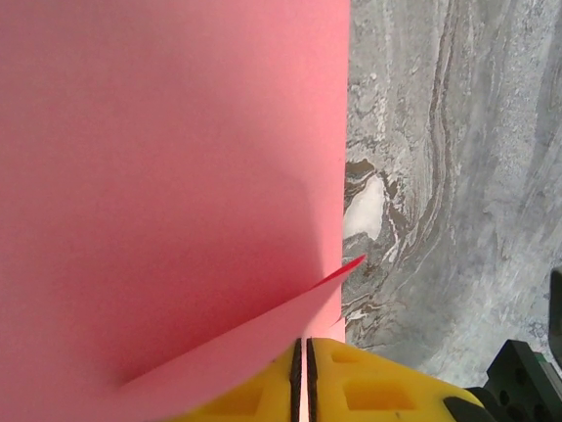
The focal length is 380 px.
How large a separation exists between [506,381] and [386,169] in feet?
0.41

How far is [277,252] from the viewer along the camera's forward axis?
3.27 inches

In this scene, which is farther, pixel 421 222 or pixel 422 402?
pixel 421 222

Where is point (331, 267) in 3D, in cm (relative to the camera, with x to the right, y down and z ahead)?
(1.3, 1.5, 9.9)

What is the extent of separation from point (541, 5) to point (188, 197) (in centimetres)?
15.1

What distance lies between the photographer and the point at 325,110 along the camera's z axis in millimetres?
75

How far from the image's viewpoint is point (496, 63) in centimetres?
12.5

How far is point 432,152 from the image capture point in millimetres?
114

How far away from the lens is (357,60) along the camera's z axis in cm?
7.4

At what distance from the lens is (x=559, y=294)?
11.6 cm

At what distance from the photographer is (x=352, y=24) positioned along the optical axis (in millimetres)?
70

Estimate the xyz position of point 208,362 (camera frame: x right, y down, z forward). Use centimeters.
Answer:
(-1.4, 3.0, 7.5)

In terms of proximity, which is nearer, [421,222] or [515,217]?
[421,222]

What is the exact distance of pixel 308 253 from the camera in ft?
0.30

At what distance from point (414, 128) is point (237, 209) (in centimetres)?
5.7

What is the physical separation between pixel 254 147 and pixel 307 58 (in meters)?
0.02

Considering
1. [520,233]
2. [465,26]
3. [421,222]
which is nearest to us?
[465,26]
